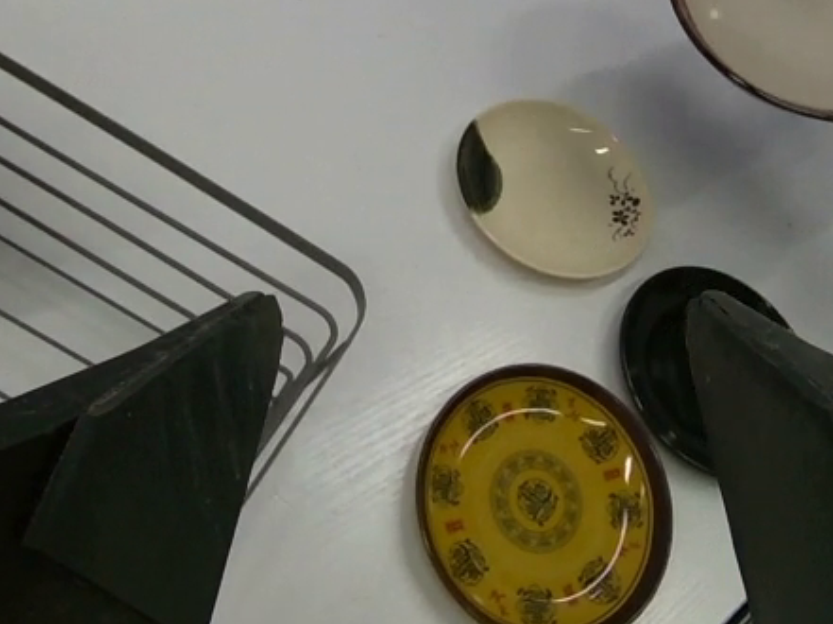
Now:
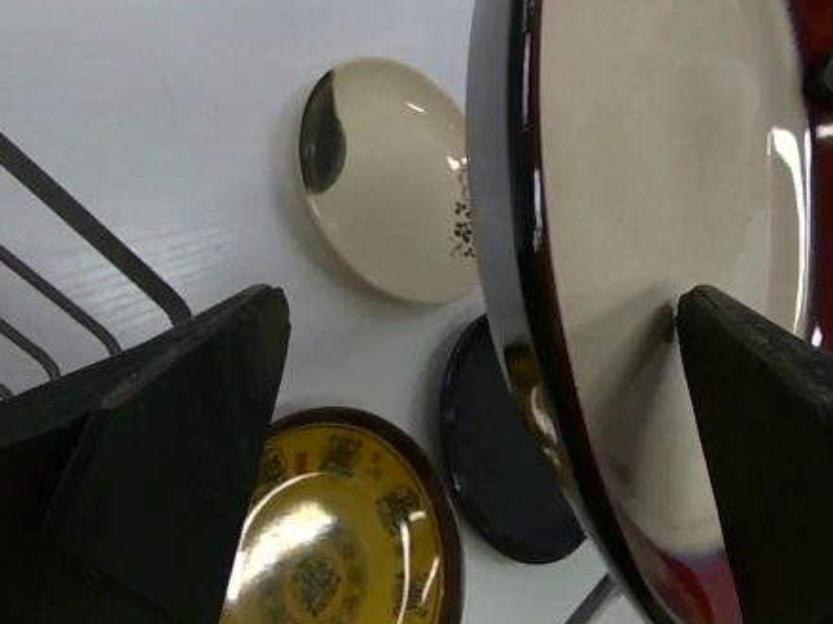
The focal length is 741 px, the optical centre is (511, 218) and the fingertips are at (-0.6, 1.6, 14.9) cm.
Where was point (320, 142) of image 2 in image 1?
[477, 176]
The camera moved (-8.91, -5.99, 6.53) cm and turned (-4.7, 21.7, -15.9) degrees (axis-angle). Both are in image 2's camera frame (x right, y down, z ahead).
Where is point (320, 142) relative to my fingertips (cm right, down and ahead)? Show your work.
Same point in image 1: (477, 176)
Lens distortion: small
Without the rotation = (477, 176) rotated by (4.7, -21.7, 15.9) degrees = (202, 58)
Parallax in x = 202 - 320 = -118 px
Pixels from centre = 202 - 511 = -309 px
Depth = (focal length * move right - pixels from centre * move ahead) / parallax = (741 * (-8.91) - (-309) * 6.53) / (-118) = (-6602.31 - (-2017.77)) / (-118) = -4584.54 / (-118) = 38.9 cm
Right of the camera = (x - centre x) * depth / focal length = (320 - 511) * 38.9 / 741 = -10.0 cm
Down from the camera = (y - centre y) * depth / focal length = (142 - 218) * 38.9 / 741 = -4.0 cm
Offset = (right, down, depth) - fingertips = (-10.0, -4.0, 38.9) - (-0.6, 1.6, 14.9) = (-9.4, -5.6, 24.0) cm
Between the fingers? no
